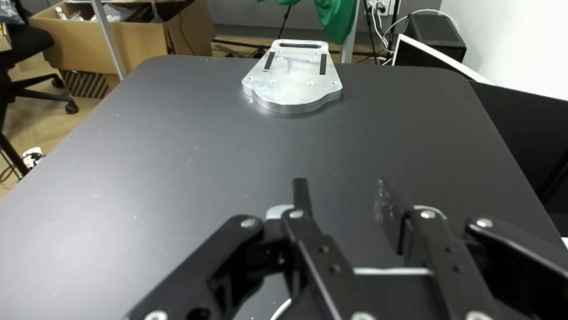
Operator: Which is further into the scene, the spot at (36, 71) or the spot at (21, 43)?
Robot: The spot at (36, 71) is the more distant one.
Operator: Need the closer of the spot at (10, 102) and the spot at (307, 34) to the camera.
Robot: The spot at (10, 102), it seems.
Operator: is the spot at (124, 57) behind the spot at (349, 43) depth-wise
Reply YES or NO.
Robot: YES
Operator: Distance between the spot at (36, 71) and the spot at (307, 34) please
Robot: I get 207 centimetres.
